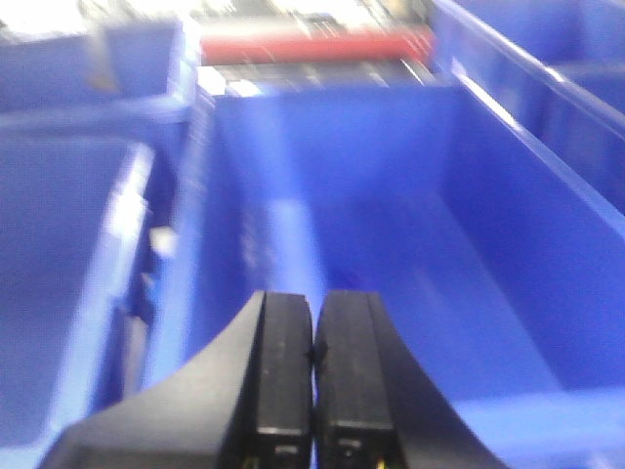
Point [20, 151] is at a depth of 48.5 centimeters.
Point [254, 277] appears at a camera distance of 56.5 centimeters.
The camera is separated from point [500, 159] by 53.3 centimeters.
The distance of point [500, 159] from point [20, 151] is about 50.1 centimeters.
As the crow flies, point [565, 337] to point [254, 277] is 32.1 centimeters.
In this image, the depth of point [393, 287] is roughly 55.1 centimeters.
